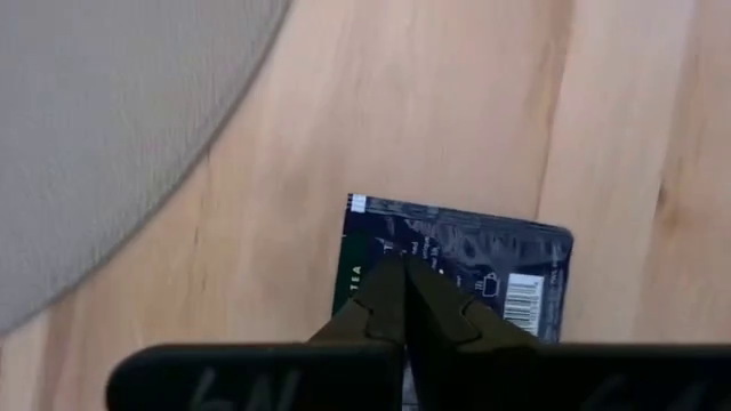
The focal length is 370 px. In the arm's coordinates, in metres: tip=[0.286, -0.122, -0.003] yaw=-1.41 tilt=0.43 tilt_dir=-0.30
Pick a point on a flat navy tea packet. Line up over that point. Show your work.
Flat navy tea packet: pixel (480, 257)
Going straight down, the gripper lands at: (396, 270)
Error right in the image ≈ 0.023 m
Error up in the image ≈ 0.004 m
Image right, in the arm's axes = (cos(yaw), sin(yaw)) = (cos(-1.41), sin(-1.41)) = (0.160, -0.987)
Image up, in the arm's axes = (-sin(yaw), cos(yaw)) = (0.987, 0.160)
Move = error right · image right + error up · image up = 0.023 · (0.160, -0.987) + 0.004 · (0.987, 0.160) = (0.008, -0.022) m
Target = tip + move = (0.286, -0.122) + (0.008, -0.022) = (0.294, -0.144) m
Distance to move = √(0.008² + (-0.022)²) = 0.023 m
Lined up before the move (within 0.02 m)? 0.023 ≥ 0.02, so no
